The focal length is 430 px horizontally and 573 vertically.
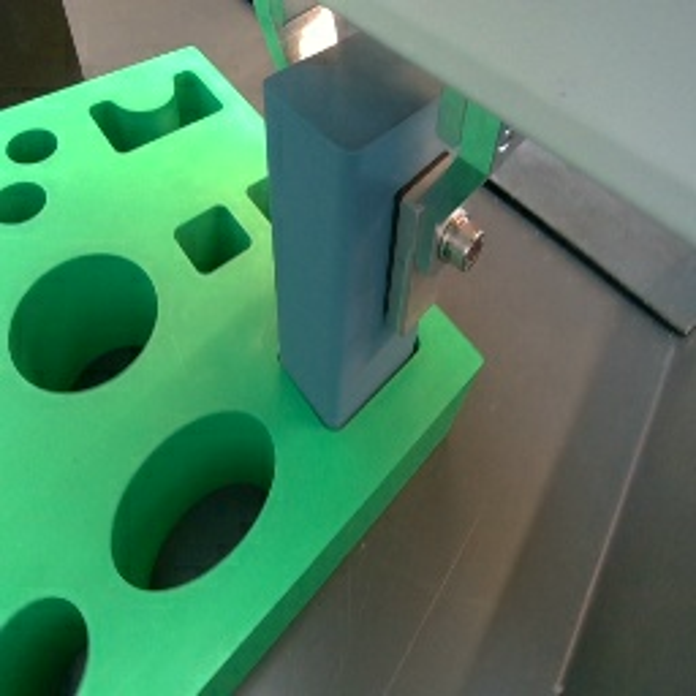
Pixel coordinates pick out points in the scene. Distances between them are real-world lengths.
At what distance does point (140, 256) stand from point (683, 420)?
26.8 cm

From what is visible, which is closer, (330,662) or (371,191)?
(371,191)

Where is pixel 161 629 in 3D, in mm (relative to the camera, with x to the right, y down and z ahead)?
(-50, 59, 119)

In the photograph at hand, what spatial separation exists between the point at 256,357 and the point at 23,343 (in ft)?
0.302

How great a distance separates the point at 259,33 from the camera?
378mm

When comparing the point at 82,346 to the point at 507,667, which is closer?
the point at 507,667

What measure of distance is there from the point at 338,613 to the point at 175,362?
0.099 meters

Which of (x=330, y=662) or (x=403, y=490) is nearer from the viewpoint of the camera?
(x=330, y=662)

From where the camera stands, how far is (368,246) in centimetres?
11.6

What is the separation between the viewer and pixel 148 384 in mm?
157

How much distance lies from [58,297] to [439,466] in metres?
0.180

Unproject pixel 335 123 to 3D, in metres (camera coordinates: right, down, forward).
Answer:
(-0.001, -0.041, 0.101)

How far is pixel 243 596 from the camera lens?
0.126 metres

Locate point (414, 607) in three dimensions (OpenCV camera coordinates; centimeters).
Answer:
(3.1, 8.0, 17.7)

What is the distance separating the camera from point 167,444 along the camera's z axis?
0.489 feet

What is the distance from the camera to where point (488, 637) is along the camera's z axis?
0.175 m

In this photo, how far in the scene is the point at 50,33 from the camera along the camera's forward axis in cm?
28.8

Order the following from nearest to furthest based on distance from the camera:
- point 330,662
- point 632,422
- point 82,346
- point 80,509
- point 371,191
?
point 371,191
point 80,509
point 330,662
point 82,346
point 632,422

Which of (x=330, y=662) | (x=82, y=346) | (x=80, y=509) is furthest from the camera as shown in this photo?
(x=82, y=346)

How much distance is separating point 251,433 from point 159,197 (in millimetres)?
100

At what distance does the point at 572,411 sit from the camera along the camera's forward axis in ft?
0.758

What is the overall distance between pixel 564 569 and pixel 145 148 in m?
0.251

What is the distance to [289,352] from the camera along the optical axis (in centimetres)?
15.6
